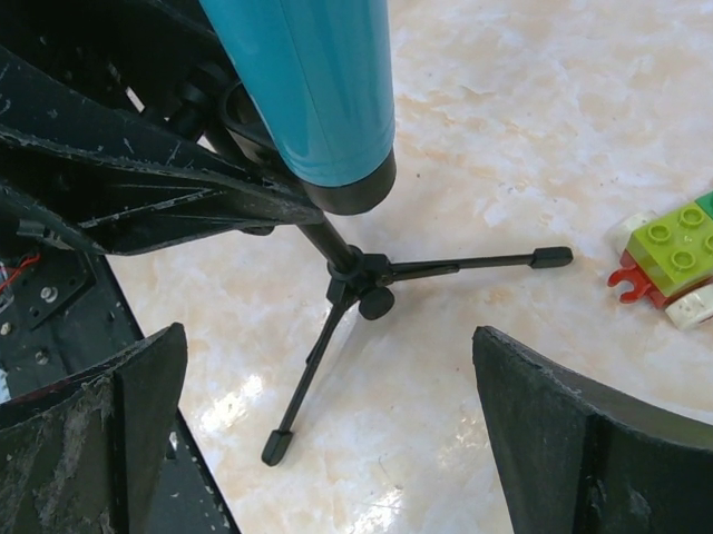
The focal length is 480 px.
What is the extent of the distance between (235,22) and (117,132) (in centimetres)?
5.7

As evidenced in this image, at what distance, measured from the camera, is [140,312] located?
14.64 inches

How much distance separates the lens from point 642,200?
287mm

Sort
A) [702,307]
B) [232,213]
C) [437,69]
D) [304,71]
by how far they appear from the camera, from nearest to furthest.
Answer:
[304,71], [232,213], [702,307], [437,69]

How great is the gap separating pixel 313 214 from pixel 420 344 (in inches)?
6.06

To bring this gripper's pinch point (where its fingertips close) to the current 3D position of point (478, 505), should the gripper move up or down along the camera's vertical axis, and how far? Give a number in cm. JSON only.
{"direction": "down", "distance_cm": 10.3}

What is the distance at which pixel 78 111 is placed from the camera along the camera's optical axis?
0.117 m

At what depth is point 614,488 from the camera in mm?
74

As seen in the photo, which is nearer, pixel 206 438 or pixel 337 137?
pixel 337 137

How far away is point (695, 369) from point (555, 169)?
139 mm

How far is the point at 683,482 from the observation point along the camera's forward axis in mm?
59

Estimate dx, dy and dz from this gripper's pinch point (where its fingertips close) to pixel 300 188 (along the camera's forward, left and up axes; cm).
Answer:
(0.9, 1.0, 4.7)

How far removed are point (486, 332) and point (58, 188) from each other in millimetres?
132

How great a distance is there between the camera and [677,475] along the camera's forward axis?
0.060 meters

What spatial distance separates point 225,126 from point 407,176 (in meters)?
0.210

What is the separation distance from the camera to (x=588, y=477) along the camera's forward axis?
3.20 inches

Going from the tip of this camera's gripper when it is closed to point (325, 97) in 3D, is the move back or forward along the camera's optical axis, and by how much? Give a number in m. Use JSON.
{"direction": "back", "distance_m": 0.051}

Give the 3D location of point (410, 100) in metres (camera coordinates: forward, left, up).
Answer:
(0.371, -0.041, 0.128)

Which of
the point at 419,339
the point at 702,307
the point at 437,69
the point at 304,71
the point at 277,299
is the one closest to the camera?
the point at 304,71

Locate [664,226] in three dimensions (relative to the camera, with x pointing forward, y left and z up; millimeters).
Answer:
(228, -144, 19)

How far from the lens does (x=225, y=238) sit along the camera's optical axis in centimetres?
37.4

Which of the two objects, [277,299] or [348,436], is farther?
[277,299]

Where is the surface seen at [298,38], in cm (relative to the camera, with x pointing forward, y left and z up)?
(8.5, 1.0, 4.1)

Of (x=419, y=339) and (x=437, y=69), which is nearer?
(x=419, y=339)

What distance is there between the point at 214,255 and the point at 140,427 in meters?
0.271

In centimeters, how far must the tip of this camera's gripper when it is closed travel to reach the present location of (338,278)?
13.0

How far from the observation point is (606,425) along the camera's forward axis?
77 mm
